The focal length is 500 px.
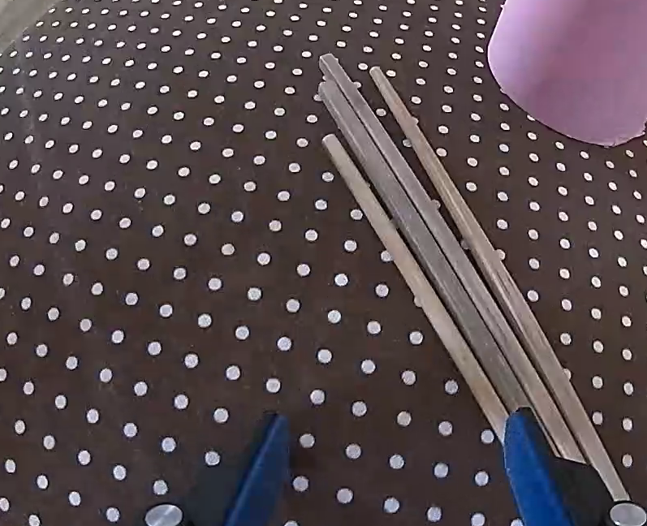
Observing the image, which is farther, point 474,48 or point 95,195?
point 474,48

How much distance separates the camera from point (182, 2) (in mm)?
221

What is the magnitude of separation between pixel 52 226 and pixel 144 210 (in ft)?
0.116

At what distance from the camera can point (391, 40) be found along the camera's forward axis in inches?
8.29

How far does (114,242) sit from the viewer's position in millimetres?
156

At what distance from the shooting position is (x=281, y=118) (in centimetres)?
18.3

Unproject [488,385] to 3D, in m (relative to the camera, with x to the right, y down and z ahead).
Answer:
(0.047, 0.035, 0.137)

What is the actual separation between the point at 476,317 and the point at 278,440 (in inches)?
2.81

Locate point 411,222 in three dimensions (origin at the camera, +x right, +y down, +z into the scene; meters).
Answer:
(0.028, -0.013, 0.159)

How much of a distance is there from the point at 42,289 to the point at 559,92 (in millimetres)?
199

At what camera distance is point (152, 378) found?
0.444ft

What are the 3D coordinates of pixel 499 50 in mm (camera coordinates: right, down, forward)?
(71, -91, 191)

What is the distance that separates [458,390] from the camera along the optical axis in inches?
5.39

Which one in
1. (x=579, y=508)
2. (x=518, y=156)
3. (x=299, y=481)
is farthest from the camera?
(x=518, y=156)

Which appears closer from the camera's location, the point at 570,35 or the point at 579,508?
the point at 579,508

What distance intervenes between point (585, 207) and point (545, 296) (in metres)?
0.047

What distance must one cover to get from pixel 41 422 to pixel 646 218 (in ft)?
0.746

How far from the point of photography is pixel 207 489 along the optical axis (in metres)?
0.085

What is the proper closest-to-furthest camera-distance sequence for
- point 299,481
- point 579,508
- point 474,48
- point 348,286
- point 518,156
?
point 579,508 → point 299,481 → point 348,286 → point 518,156 → point 474,48

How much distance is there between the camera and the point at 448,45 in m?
0.212

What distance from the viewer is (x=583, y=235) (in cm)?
16.6

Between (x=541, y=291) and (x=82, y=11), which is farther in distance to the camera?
(x=82, y=11)

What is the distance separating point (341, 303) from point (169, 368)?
54 millimetres
